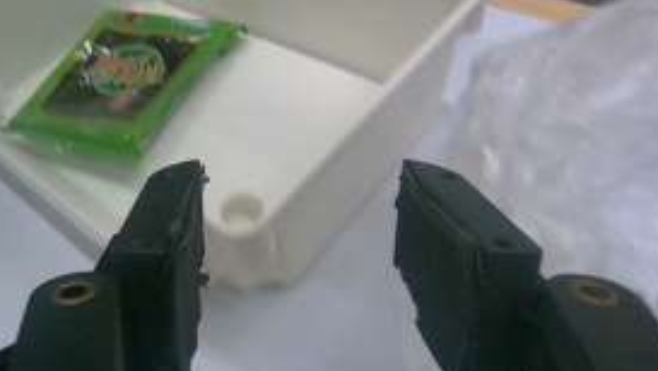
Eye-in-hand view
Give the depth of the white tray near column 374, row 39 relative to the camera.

approx. 32.9 centimeters

